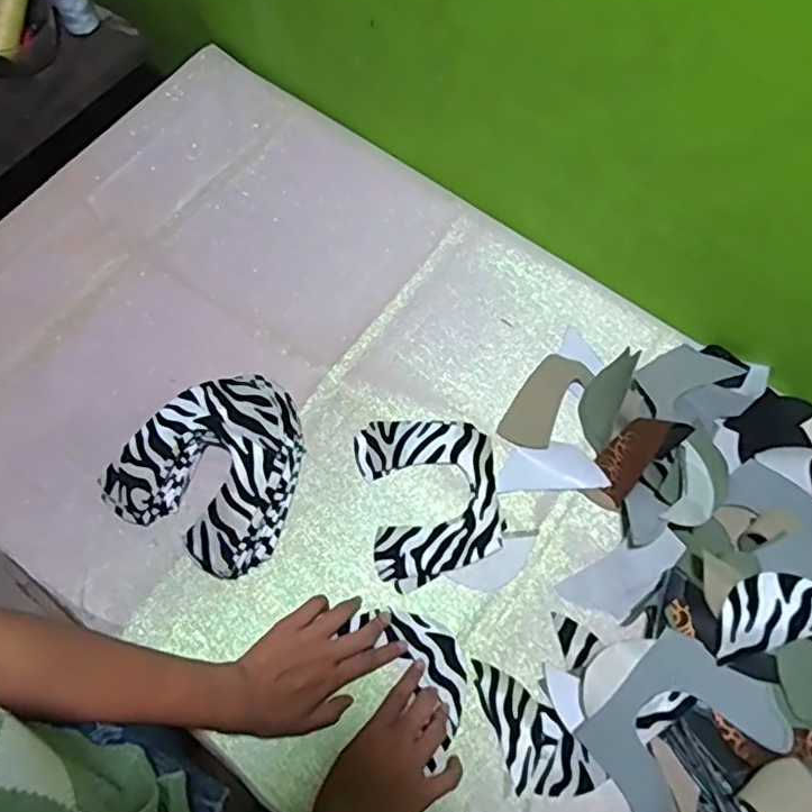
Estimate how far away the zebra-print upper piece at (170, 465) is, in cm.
64.0
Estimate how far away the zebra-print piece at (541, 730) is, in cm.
56.3
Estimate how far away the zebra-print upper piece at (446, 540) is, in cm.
64.6
